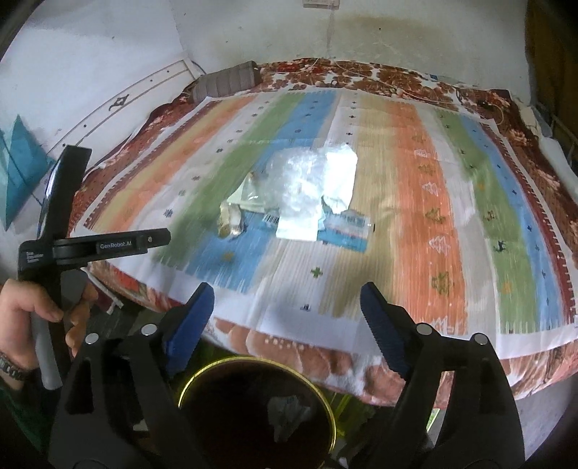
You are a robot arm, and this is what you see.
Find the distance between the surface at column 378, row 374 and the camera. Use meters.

About 0.218 m.

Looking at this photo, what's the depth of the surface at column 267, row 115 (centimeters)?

About 67.6 cm.

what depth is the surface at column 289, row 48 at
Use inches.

About 36.4 in.

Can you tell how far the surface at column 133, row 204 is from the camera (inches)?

About 18.6 in.

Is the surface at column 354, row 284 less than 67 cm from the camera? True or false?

True.

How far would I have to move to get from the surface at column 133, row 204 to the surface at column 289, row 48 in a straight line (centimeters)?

About 110.8 cm.

